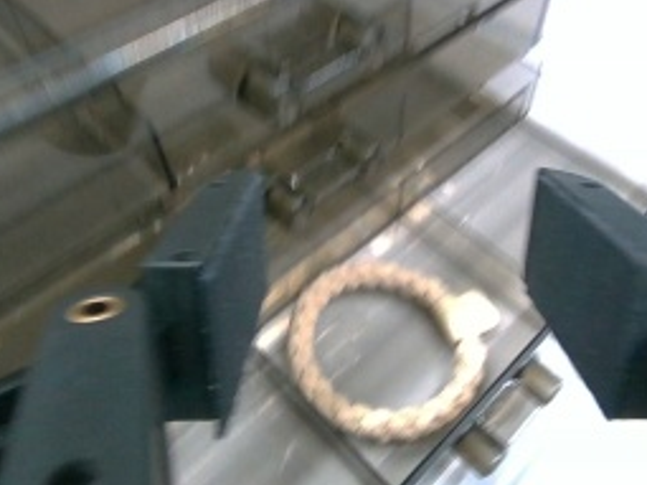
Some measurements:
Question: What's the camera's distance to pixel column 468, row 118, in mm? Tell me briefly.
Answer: The z-distance from the camera to pixel column 468, row 118 is 193mm.

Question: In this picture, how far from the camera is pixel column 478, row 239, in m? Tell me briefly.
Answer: Pixel column 478, row 239 appears at a camera distance of 0.19m.

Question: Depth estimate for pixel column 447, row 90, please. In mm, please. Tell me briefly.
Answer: Measured from the camera, pixel column 447, row 90 is 173mm away.

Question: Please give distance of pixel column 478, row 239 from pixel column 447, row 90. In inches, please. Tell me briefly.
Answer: Pixel column 478, row 239 and pixel column 447, row 90 are 2in apart.

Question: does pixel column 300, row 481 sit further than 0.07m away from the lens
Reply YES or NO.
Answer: YES

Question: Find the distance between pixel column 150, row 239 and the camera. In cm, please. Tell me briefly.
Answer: The camera is separated from pixel column 150, row 239 by 11cm.

